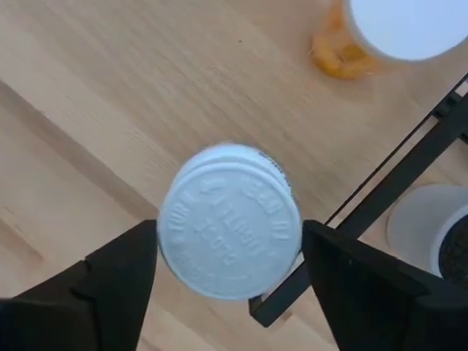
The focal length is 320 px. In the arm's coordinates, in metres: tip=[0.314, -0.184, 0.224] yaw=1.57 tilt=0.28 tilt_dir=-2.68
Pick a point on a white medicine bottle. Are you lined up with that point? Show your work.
White medicine bottle: pixel (229, 229)
Where the gripper would land: (234, 232)
Offset right in the picture ≈ -0.001 m
Offset up in the picture ≈ 0.003 m
Picture right, in the arm's axes = (cos(yaw), sin(yaw)) = (cos(1.57), sin(1.57)) = (0.001, 1.000)
Picture up, in the arm's axes = (-sin(yaw), cos(yaw)) = (-1.000, 0.001)
Move = offset right · picture right + offset up · picture up = -0.001 · (0.001, 1.000) + 0.003 · (-1.000, 0.001) = (-0.003, -0.001) m
Goal = tip + move = (0.314, -0.184) + (-0.003, -0.001) = (0.311, -0.185) m
Distance to move = √((-0.003)² + (-0.001)²) = 0.003 m
Lined up (within 0.02 m)? 0.003 < 0.02, so yes
